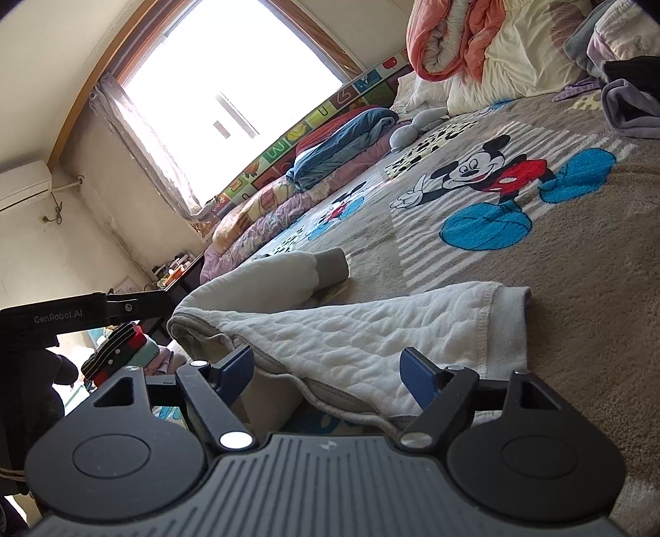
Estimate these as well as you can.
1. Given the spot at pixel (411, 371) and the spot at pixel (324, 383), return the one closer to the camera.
Closer: the spot at pixel (411, 371)
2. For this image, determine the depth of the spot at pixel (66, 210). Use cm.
Roughly 184.0 centimeters from the viewpoint.
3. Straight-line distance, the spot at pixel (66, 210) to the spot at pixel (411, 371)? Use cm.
Close to 286.4 centimeters.
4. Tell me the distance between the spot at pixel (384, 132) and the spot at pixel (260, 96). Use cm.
About 100.6 centimeters, straight-line.
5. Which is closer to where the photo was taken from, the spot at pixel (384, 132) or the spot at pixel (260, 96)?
The spot at pixel (384, 132) is in front.
